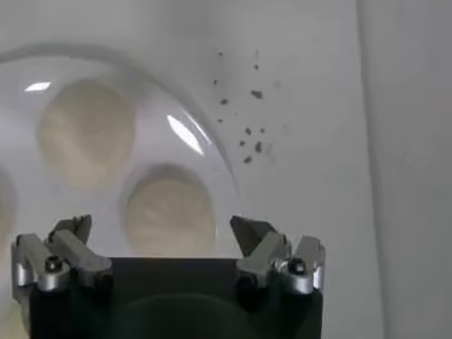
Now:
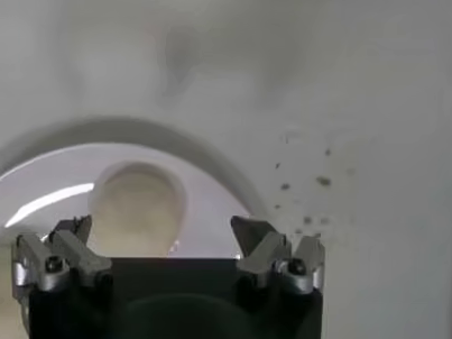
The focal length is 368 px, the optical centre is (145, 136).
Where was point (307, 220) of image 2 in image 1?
[248, 131]
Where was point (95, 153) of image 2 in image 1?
[37, 69]
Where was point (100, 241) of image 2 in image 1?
[52, 161]
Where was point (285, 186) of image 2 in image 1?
[224, 101]
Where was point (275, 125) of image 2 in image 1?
[208, 44]
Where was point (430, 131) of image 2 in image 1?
[335, 47]
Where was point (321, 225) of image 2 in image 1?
[260, 134]
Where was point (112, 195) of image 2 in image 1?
[60, 113]
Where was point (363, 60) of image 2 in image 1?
out of view
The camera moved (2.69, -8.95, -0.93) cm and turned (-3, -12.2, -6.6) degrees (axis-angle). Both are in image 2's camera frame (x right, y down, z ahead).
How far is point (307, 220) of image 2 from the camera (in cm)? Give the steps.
Match in image 1: (248, 131)
Lens distortion: small
Corrected for the turn = (248, 131) rotated by (3, 12.2, 6.6) degrees = (340, 128)
Parallax in y = 128 - 220 = -92 px
Pixels from centre = 128 - 136 = -8 px
Depth = (focal length * move down - pixels from centre * move ahead) / parallax = (368 * (-8.95) - (-8) * (-0.93)) / (-92) = (-3293.6 - 7.44) / (-92) = -3301.04 / (-92) = 35.9 cm
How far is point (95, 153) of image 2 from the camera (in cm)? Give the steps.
Match in image 1: (37, 69)
Lens distortion: small
Corrected for the turn = (37, 69) rotated by (3, 12.2, 6.6) degrees = (127, 44)
Parallax in y = 44 - 153 = -109 px
Pixels from centre = 44 - 136 = -92 px
Depth = (focal length * move down - pixels from centre * move ahead) / parallax = (368 * (-8.95) - (-92) * (-0.93)) / (-109) = (-3293.6 - 85.56) / (-109) = -3379.16 / (-109) = 31.0 cm
